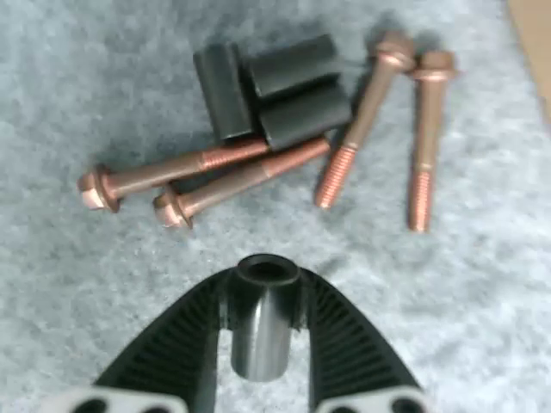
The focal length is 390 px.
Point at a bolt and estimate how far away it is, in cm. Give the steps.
Location: (397, 49)
Opposite edges: (338, 195), (403, 36)
Size in pixels = sqrt((403 - 338)^2 + (195 - 36)^2) = 172 px
True size ≈ 6.9 cm
Distance from the camera = focal length * true size / size in pixels = 390 * 6.9 / 172 = 15.6 cm
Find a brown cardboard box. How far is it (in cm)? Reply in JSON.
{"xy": [530, 15], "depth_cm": 15.5}
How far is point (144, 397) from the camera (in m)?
0.07
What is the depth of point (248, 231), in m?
0.17
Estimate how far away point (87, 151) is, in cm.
15.8
